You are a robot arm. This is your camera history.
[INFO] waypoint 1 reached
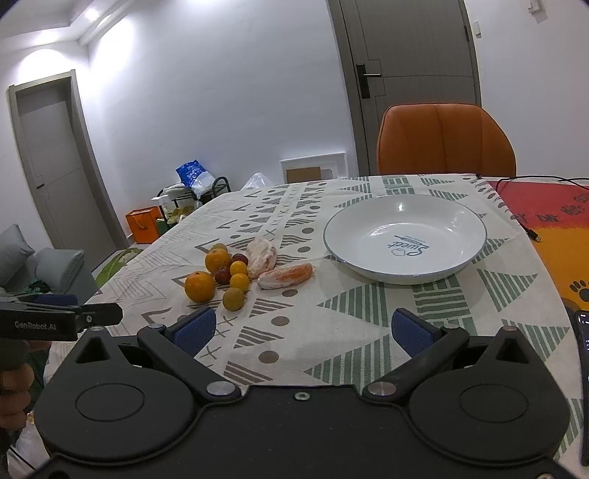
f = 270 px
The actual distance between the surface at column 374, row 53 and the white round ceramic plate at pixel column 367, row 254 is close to 1.617 m.
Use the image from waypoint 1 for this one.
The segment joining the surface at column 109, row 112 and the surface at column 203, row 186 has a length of 1.453 m.
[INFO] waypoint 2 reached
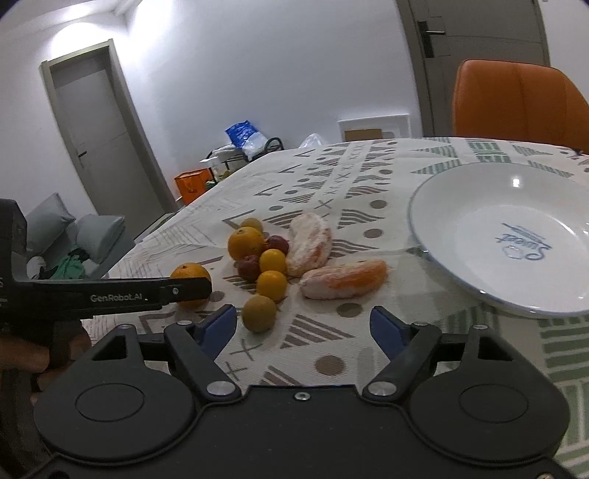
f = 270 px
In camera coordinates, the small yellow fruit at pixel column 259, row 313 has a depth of 0.191 m.
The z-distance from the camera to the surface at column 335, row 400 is 0.053 m.
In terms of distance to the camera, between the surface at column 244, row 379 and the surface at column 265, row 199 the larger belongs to the surface at column 265, row 199.
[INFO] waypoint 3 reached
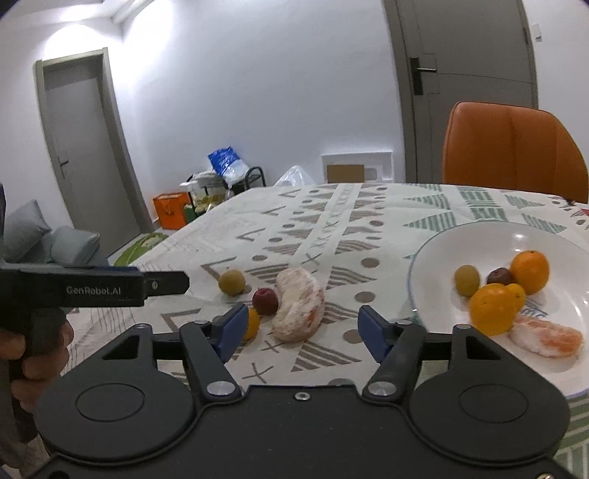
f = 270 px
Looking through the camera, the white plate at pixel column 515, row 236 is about 0.219 m away.
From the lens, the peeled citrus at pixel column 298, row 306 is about 0.224 m away.
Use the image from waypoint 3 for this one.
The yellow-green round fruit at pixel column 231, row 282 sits 0.270 m from the camera.
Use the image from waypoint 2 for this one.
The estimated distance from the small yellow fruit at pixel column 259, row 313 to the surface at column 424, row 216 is 0.149 m.
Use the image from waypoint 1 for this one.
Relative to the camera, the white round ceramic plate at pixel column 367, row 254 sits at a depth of 0.344 m.
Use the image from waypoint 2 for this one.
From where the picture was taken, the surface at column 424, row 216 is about 0.207 m away.
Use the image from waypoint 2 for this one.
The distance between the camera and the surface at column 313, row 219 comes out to 0.273 m.
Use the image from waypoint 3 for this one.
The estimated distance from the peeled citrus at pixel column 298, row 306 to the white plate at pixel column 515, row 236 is 0.229 m.
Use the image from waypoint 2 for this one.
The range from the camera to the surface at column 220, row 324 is 0.116 m.
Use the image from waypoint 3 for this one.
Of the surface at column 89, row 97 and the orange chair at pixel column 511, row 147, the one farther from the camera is the surface at column 89, row 97.
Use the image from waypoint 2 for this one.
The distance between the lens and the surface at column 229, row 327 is 0.123 m.
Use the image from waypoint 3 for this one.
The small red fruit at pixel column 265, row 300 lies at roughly 0.240 m from the camera.
